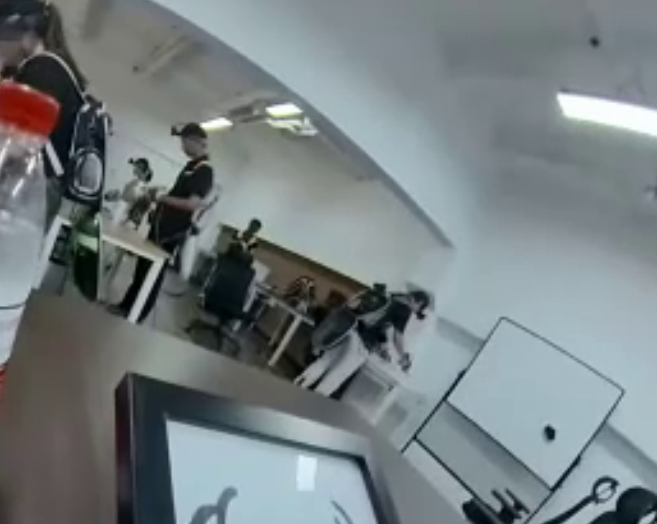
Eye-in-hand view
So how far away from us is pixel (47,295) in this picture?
Roughly 521 millimeters.
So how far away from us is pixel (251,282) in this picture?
Roughly 4335 millimeters.
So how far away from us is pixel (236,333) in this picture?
Roughly 4735 millimeters.
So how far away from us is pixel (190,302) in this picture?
Roughly 4839 millimeters.
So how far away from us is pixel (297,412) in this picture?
Roughly 687 millimeters.
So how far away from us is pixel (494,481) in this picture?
Roughly 2895 millimeters.
